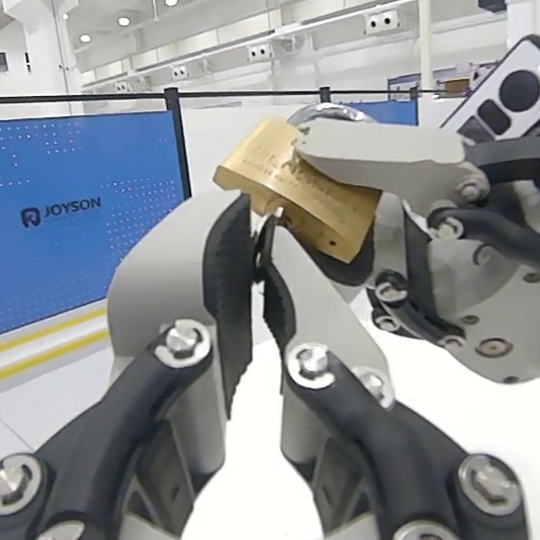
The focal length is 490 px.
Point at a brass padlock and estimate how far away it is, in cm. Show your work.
Pixel: (329, 216)
Edge pixels: (240, 144), (366, 233)
Size in pixels = sqrt((366 - 240)^2 + (233 - 144)^2) = 154 px
True size ≈ 4.4 cm
Depth = focal length * true size / size in pixels = 490 * 4.4 / 154 = 14.0 cm
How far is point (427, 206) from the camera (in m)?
0.143
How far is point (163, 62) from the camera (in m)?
6.890
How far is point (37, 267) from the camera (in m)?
2.158
